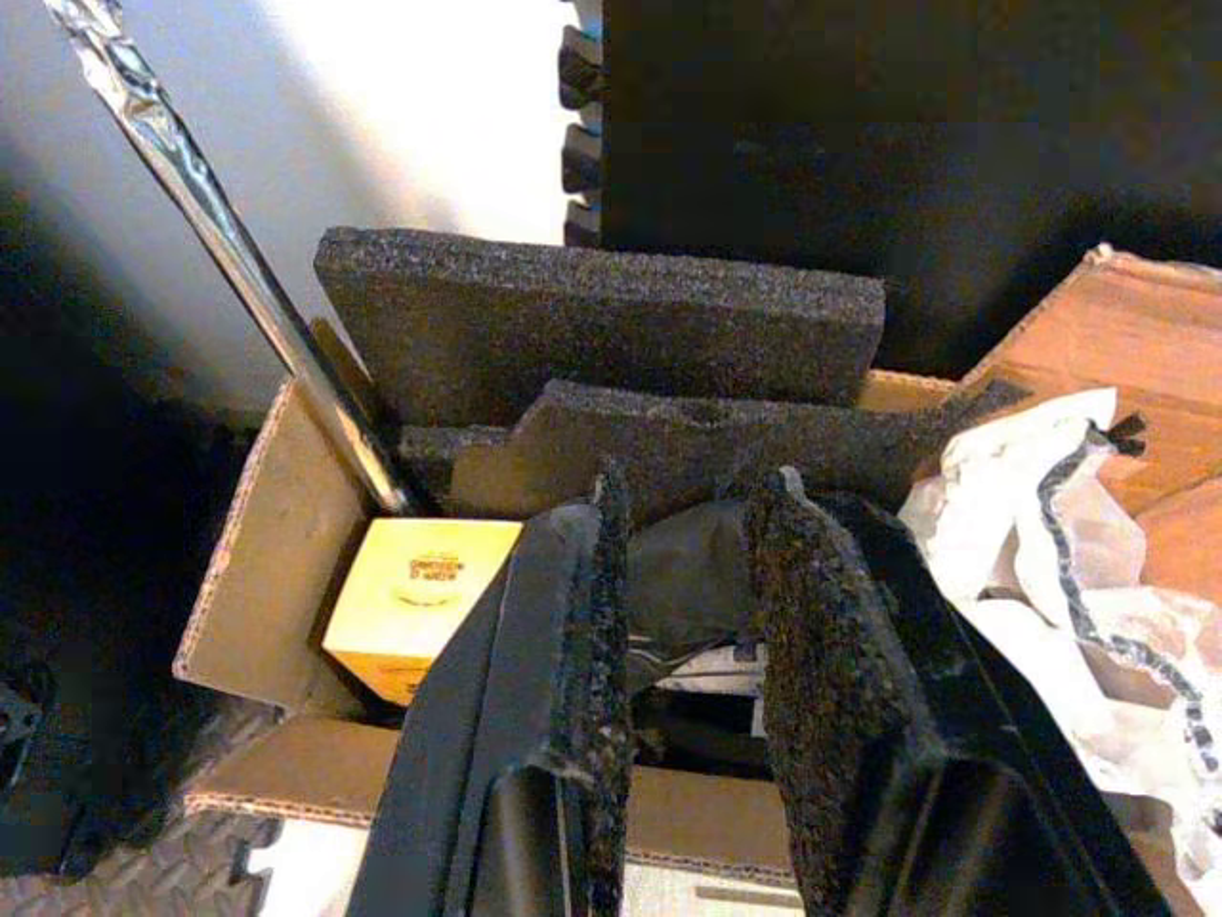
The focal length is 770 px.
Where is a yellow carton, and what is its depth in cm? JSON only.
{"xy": [422, 572], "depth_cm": 37.9}
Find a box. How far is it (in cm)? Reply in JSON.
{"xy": [1135, 323], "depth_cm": 28.0}
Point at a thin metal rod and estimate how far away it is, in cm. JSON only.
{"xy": [121, 75], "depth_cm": 24.5}
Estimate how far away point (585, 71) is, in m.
0.356
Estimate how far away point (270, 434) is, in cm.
34.4
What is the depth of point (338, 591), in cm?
40.5
